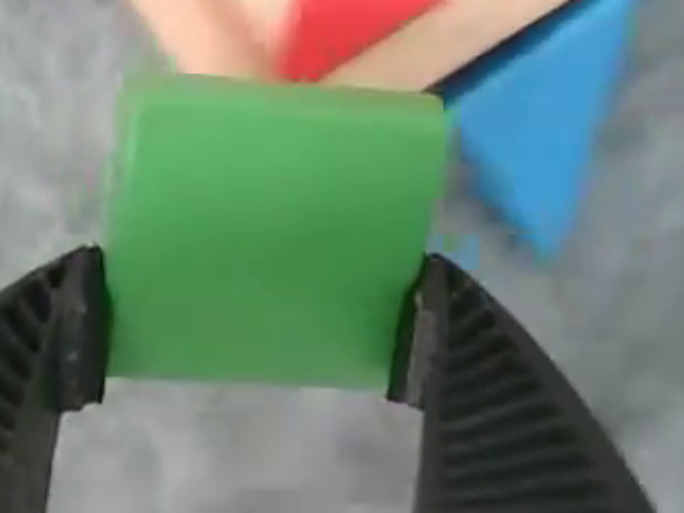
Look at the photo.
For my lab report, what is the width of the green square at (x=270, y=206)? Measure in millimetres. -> 39 millimetres
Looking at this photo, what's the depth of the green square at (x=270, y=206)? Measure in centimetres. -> 12.3 centimetres
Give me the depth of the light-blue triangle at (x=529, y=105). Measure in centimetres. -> 15.7 centimetres
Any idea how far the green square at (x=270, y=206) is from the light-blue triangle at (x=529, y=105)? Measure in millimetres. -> 56 millimetres
